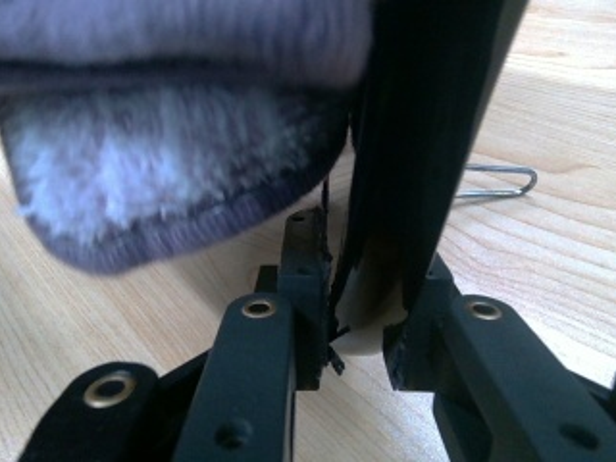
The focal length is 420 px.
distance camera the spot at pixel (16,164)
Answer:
Roughly 6.9 cm from the viewpoint.
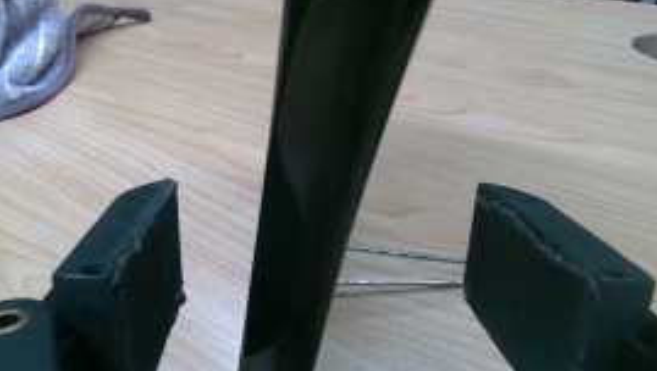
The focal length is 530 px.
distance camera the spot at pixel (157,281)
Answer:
Roughly 8.5 cm from the viewpoint.
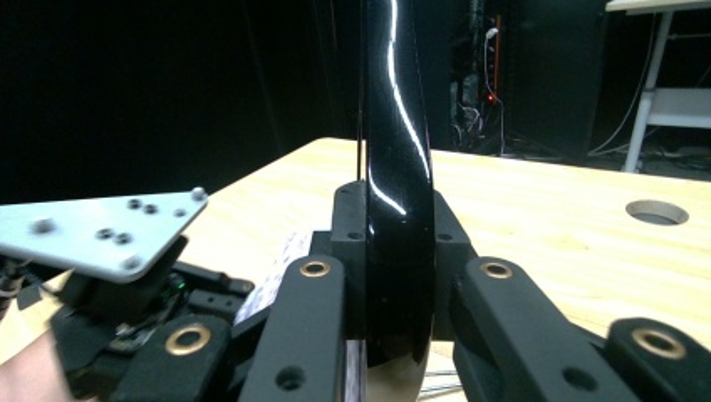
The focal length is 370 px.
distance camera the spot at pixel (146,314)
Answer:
Roughly 17.1 cm from the viewpoint.
